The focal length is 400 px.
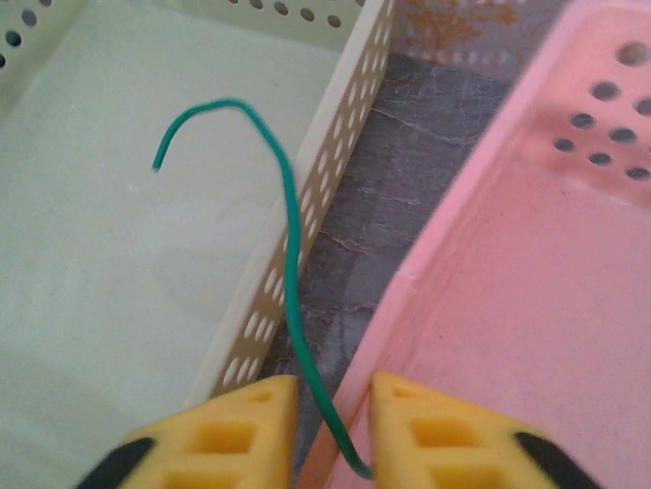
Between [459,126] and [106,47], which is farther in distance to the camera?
[106,47]

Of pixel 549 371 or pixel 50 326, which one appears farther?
pixel 50 326

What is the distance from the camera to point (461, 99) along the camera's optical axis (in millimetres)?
200

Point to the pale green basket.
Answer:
(326, 173)

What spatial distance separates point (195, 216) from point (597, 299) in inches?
7.08

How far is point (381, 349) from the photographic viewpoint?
85mm

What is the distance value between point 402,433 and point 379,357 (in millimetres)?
22

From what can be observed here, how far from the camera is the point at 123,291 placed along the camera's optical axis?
0.183 metres

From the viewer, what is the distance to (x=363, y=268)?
0.179 metres

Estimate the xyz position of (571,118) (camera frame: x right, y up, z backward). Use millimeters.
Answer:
(94, 47, -153)

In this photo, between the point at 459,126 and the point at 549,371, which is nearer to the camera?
the point at 549,371

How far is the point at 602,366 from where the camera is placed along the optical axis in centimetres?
15.4

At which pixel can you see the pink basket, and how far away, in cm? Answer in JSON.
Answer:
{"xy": [478, 173], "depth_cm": 9.4}

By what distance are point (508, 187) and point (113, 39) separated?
0.233m

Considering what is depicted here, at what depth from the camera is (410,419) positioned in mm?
70

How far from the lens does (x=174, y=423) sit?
0.069m

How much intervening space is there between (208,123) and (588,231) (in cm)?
18.8

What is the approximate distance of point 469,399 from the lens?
155mm

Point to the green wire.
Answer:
(290, 234)

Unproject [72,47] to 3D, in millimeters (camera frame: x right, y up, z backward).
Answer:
(-150, 113, -231)
